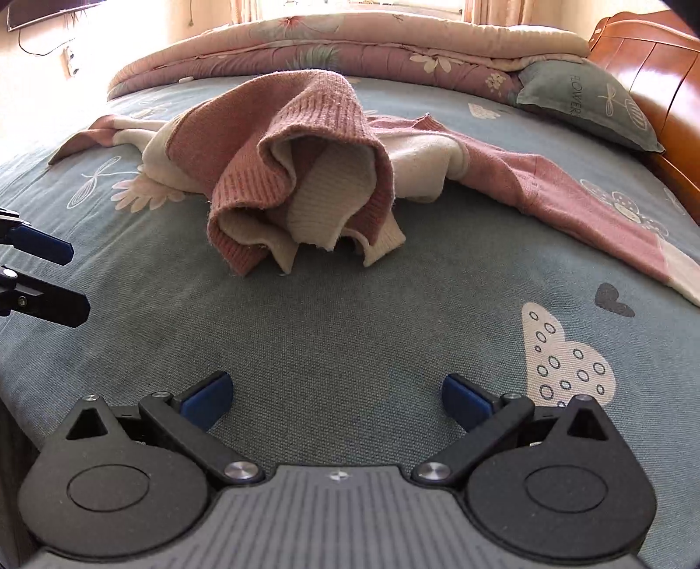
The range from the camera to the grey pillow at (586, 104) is 0.505 m.
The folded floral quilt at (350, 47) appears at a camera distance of 0.735 m.
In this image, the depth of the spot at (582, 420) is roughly 0.071 m.
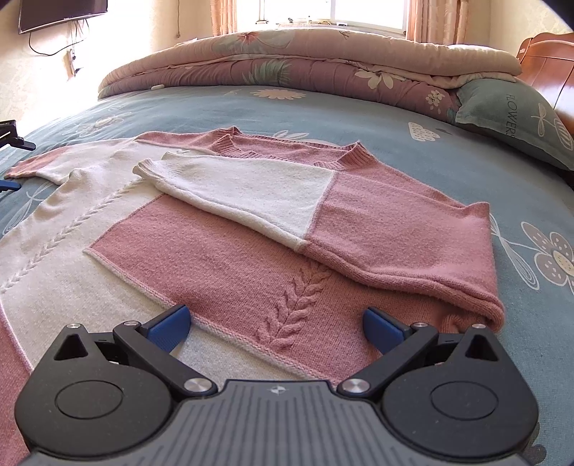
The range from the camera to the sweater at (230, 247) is 0.184 m.
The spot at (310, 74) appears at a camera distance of 0.682 m.
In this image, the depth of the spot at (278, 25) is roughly 1.792 m.
